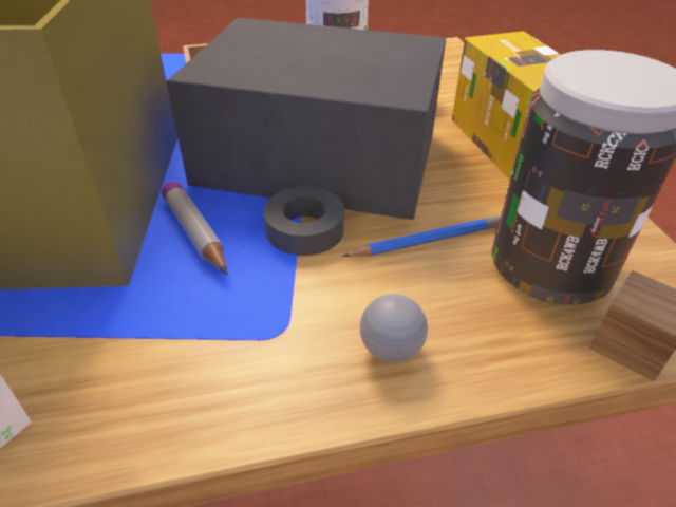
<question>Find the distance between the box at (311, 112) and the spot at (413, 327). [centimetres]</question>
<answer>~17.5 cm</answer>
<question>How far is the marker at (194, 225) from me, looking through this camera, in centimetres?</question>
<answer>~39.2 cm</answer>
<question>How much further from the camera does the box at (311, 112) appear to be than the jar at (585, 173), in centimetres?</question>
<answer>~9.3 cm</answer>
